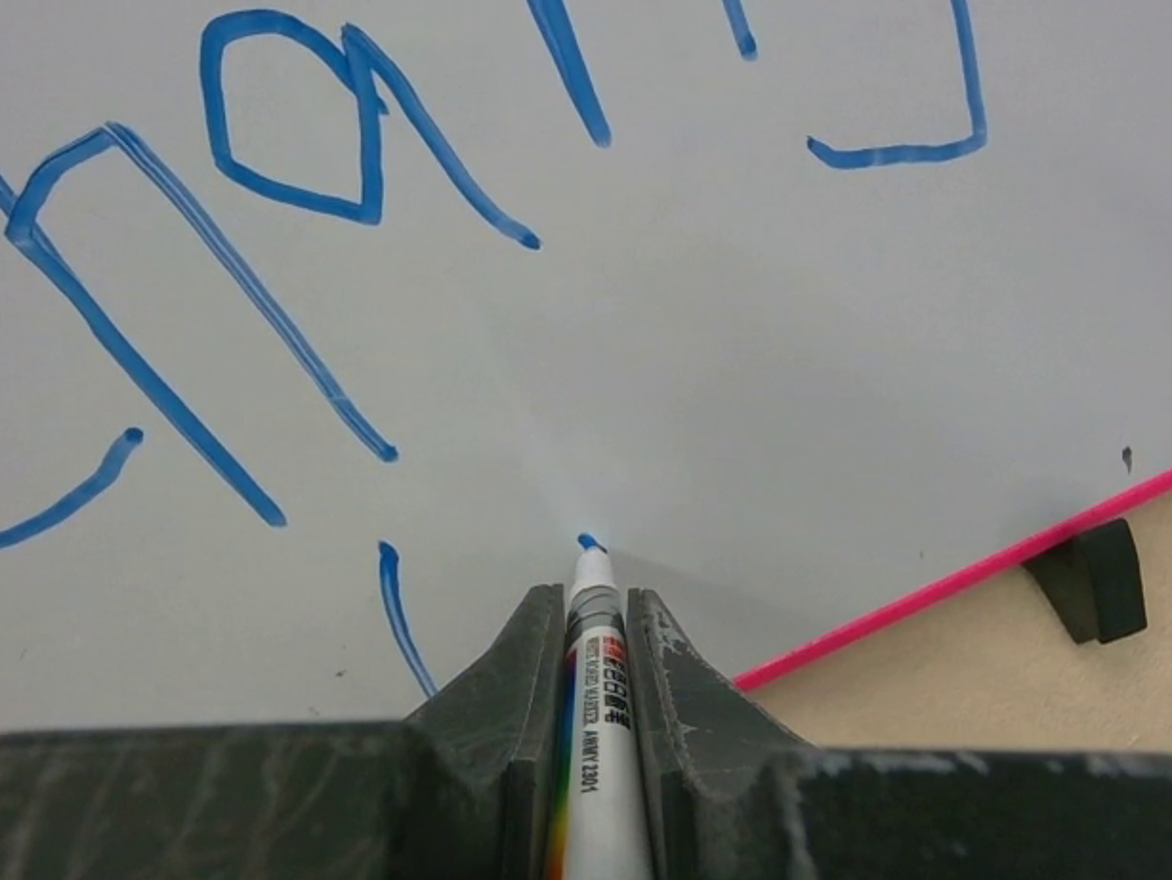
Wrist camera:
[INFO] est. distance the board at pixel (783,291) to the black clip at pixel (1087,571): 10.5cm
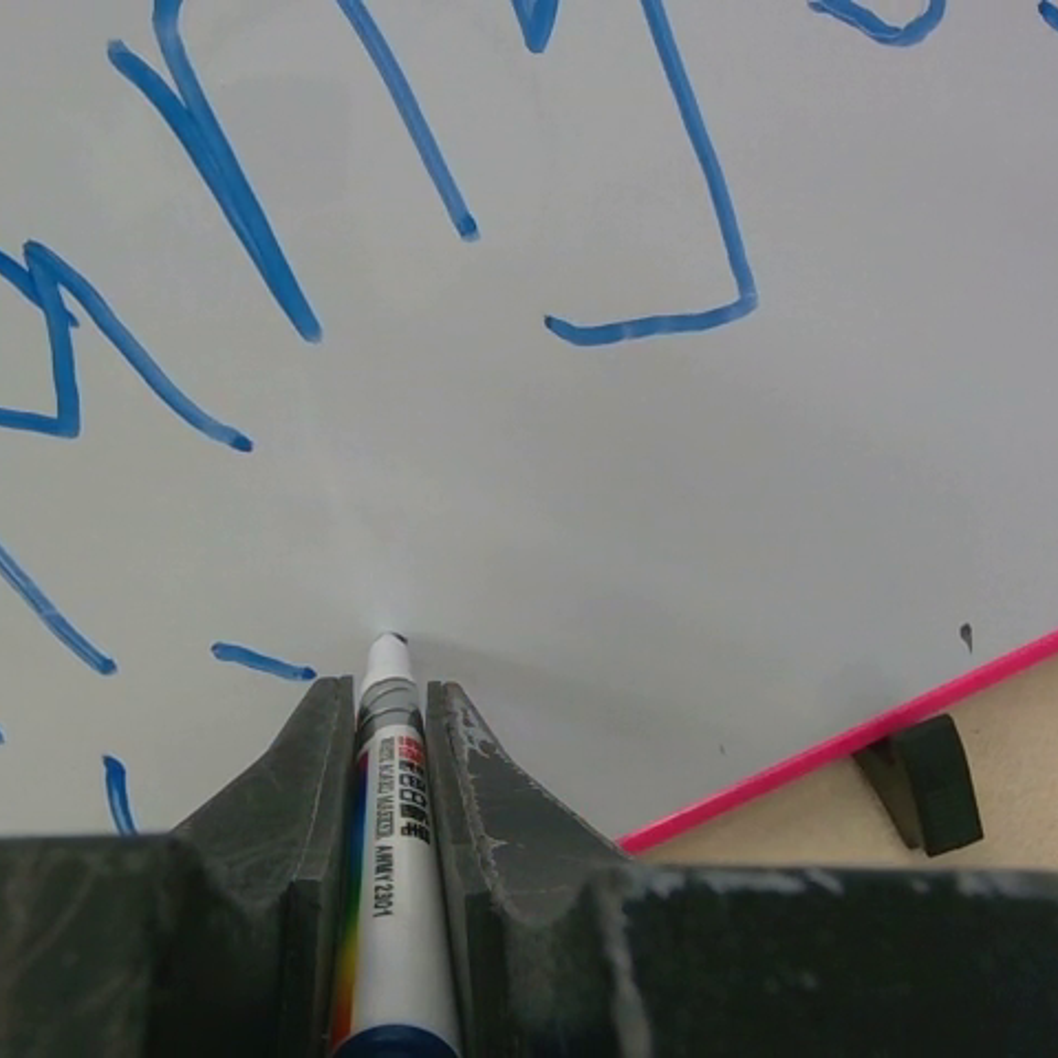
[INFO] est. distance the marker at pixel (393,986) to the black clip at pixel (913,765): 17.8cm
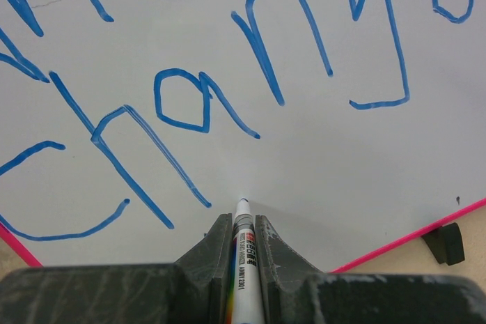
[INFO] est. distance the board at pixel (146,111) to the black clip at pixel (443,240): 21.7cm
